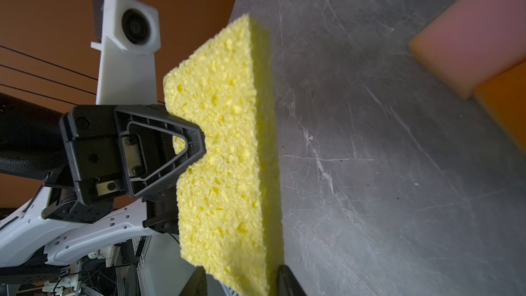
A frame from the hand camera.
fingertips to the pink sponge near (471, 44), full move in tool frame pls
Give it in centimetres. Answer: 19.8 to the right / 9.8 up / 12.7 forward
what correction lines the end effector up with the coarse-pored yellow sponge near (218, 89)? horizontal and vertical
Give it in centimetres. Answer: 1.0 to the left / 7.5 up
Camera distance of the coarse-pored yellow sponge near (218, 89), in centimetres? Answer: 10.0
